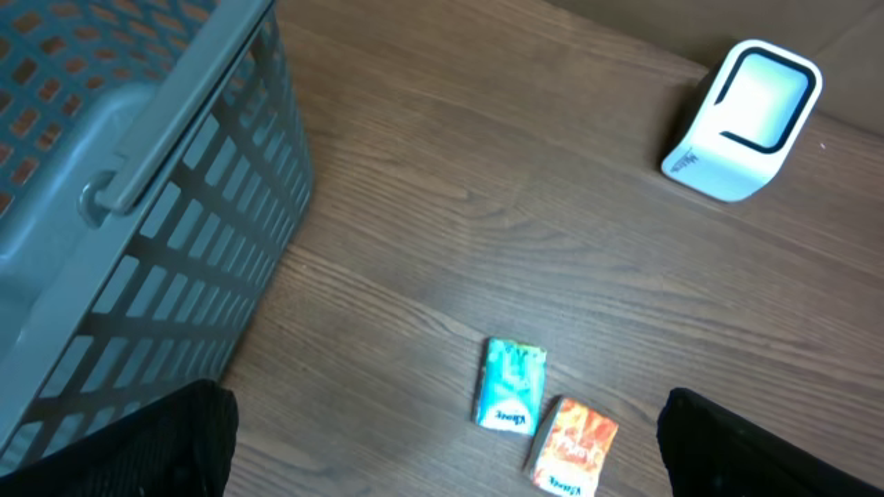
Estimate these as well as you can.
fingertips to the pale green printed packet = 12.1 in
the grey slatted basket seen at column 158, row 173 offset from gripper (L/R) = 4.1 in to the left
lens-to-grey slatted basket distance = 6.4 in
